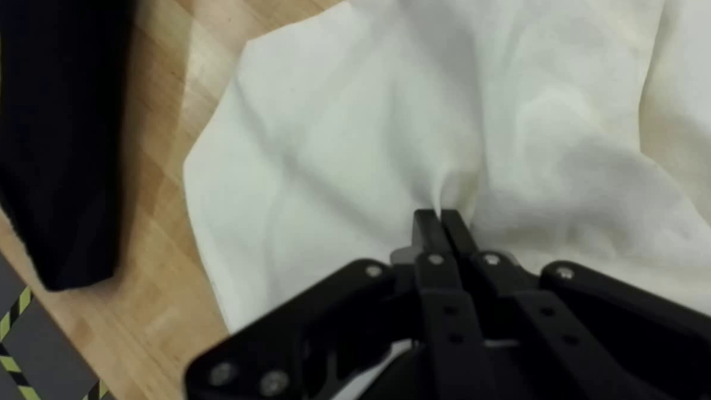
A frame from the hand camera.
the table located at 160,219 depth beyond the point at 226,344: 0.175 meters
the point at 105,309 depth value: 0.277 meters
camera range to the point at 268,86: 0.207 meters
